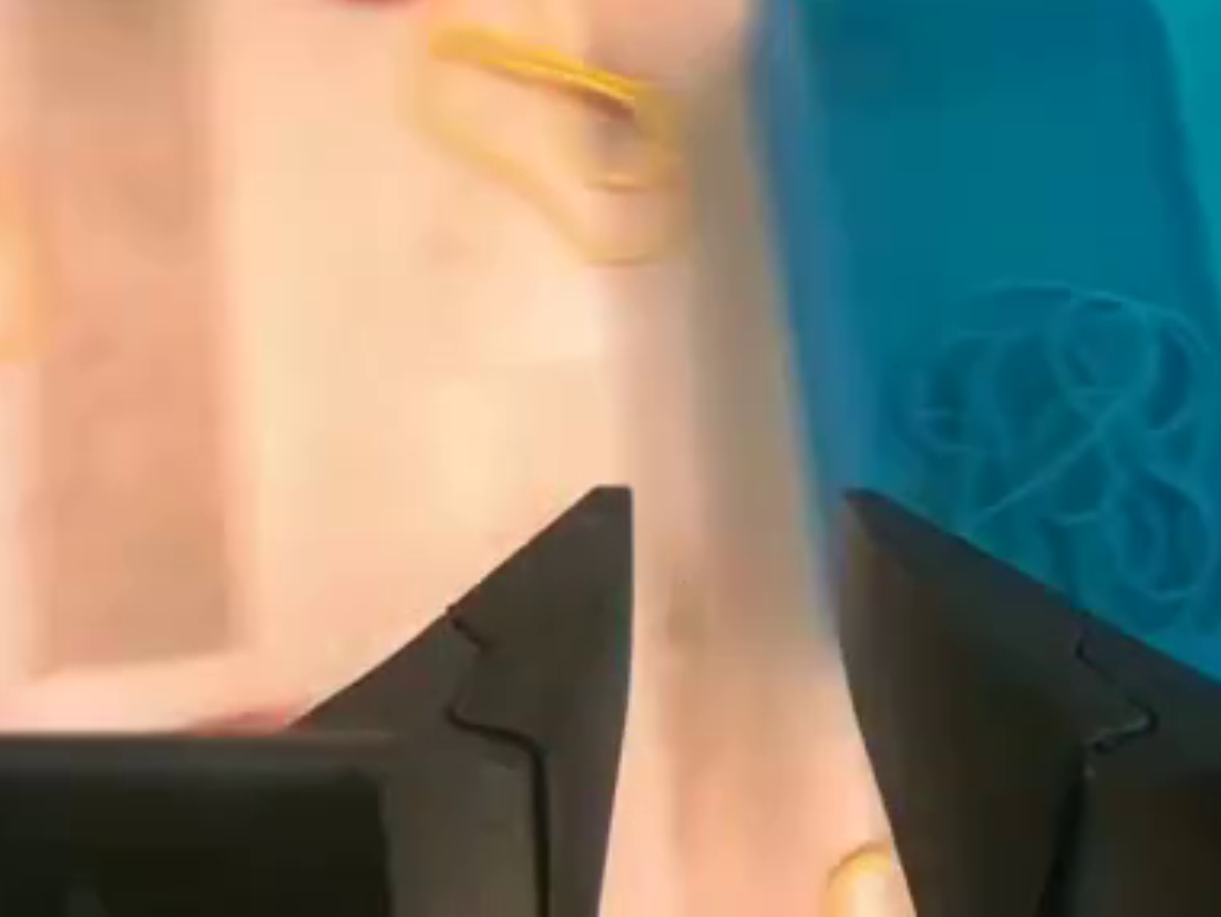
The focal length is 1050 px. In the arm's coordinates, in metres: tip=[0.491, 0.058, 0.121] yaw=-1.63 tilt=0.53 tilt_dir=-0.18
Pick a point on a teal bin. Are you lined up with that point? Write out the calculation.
Teal bin: pixel (1158, 354)
Going straight down, the gripper lands at: (646, 525)
Error right in the picture ~ 0.124 m
Error up in the picture ~ 0.041 m
Picture right, in the arm's axes = (cos(yaw), sin(yaw)) = (cos(-1.63), sin(-1.63)) = (-0.059, -0.998)
Picture up, in the arm's axes = (-sin(yaw), cos(yaw)) = (0.998, -0.059)
Move = error right * picture right + error up * picture up = 0.124 * (-0.059, -0.998) + 0.041 * (0.998, -0.059) = (0.034, -0.126) m
New position = tip + move = (0.491, 0.058) + (0.034, -0.126) = (0.525, -0.068) m
Distance to move = sqrt(0.034**2 + (-0.126)**2) = 0.131 m
Lined up (within 0.02 m)? 0.131 >= 0.02, so no
